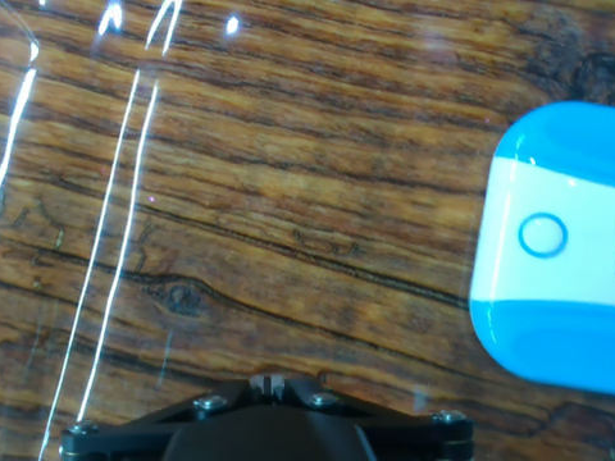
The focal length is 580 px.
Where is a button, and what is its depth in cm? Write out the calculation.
Location: (543, 231)
Opposite edges: (519, 235), (566, 235)
Size in the image = 566 - 519 = 47 px
Physical size ≈ 2.5 cm
Distance from the camera = focal length * physical size / size in the image = 580 * 2.5 / 47 = 30.9 cm
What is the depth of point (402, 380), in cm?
35.7
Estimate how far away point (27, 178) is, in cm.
36.6
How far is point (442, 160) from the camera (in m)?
0.364
